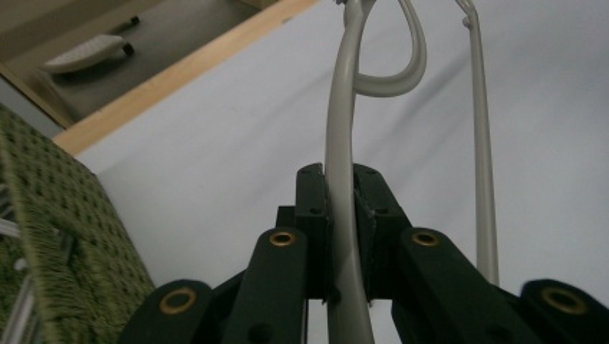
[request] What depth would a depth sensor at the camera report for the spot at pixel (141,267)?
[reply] The camera is 26.4 cm from the spot at pixel (141,267).
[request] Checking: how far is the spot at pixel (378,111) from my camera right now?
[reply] The depth is 33.4 cm.
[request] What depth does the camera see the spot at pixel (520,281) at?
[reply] Estimated at 21.9 cm.
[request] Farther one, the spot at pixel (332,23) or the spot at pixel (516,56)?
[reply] The farther one is the spot at pixel (332,23).
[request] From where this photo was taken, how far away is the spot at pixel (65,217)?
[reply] 21.2 cm, roughly.
